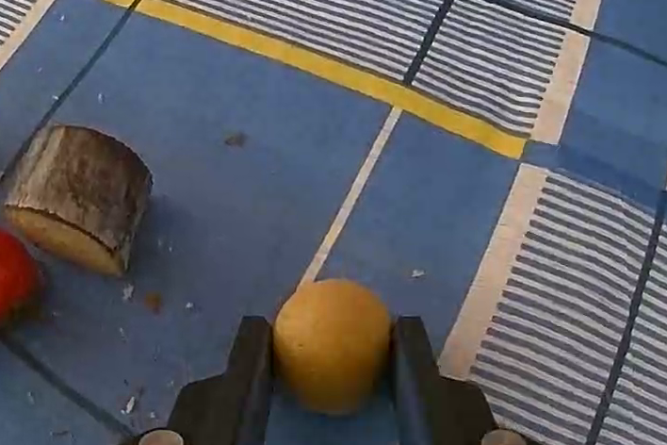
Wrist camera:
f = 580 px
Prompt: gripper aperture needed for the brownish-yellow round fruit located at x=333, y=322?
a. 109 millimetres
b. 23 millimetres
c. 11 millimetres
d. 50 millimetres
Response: b

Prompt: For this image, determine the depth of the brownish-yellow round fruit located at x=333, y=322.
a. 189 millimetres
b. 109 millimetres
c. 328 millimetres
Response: b

